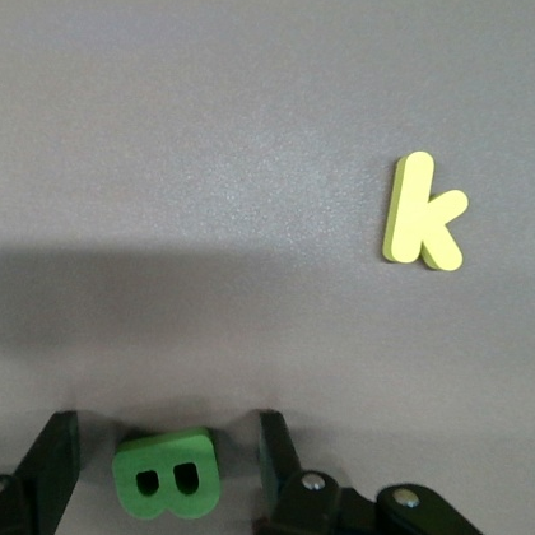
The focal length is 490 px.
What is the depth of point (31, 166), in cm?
14.9
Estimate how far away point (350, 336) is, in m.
0.15
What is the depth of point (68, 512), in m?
0.15
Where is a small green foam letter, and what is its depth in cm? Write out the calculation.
Location: (168, 470)
Opposite edges: (116, 488), (217, 468)
Apparent span = sqrt((217 - 116)^2 + (488 - 468)^2) = 103 px
Actual span: about 3.1 cm
Distance = focal length * actual span / apparent span = 490 * 3.1 / 103 = 14.7 cm
